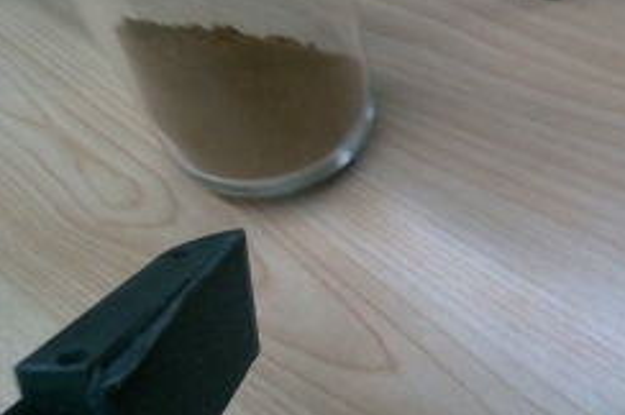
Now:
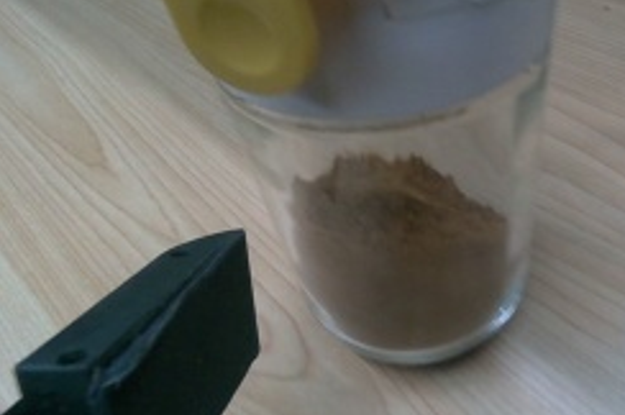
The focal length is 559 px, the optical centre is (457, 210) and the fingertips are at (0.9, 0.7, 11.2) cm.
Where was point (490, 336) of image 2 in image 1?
[340, 169]
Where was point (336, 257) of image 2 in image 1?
[173, 78]
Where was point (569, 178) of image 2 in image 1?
[427, 44]
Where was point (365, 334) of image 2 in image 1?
[212, 164]
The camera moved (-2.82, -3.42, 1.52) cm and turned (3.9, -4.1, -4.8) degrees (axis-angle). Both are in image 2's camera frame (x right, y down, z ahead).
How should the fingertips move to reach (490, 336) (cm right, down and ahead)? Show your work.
Same point in image 1: (340, 169)
Lens distortion: small
Without the rotation = (340, 169) rotated by (-3.9, 4.1, 4.8) degrees = (384, 200)
Parallax in y = 200 − 336 = -136 px
Pixels from centre = 200 − 210 = -10 px
Depth = (focal length × move down − pixels from centre × move ahead) / parallax = (559 × (-3.42) − (-10) × 1.52) / (-136) = (-1911.78 − (-15.2)) / (-136) = -1896.58 / (-136) = 13.9 cm
Right of the camera = (x − centre x) × depth / focal length = (490 − 457) × 13.9 / 559 = 0.8 cm
Down from the camera = (y − centre y) × depth / focal length = (336 − 210) × 13.9 / 559 = 3.1 cm
Offset = (right, down, depth) − fingertips = (0.8, 3.1, 13.9) − (0.9, 0.7, 11.2) = (-0.1, 2.4, 2.7) cm
Would the fingertips close on that exact spot? no
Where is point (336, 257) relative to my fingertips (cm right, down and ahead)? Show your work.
Same point in image 1: (173, 78)
Lens distortion: small
Without the rotation = (173, 78) rotated by (-3.9, 4.1, 4.8) degrees = (235, 101)
Parallax in y = 101 − 257 = -156 px
Pixels from centre = 101 − 210 = -109 px
Depth = (focal length × move down − pixels from centre × move ahead) / parallax = (559 × (-3.42) − (-109) × 1.52) / (-156) = (-1911.78 − (-165.68)) / (-156) = -1746.1 / (-156) = 11.2 cm
Right of the camera = (x − centre x) × depth / focal length = (336 − 457) × 11.2 / 559 = -2.4 cm
Down from the camera = (y − centre y) × depth / focal length = (257 − 210) × 11.2 / 559 = 0.9 cm
Offset = (right, down, depth) − fingertips = (-2.4, 0.9, 11.2) − (0.9, 0.7, 11.2) = (-3.3, 0.2, 0.0) cm
Would the fingertips close on that exact spot? maybe
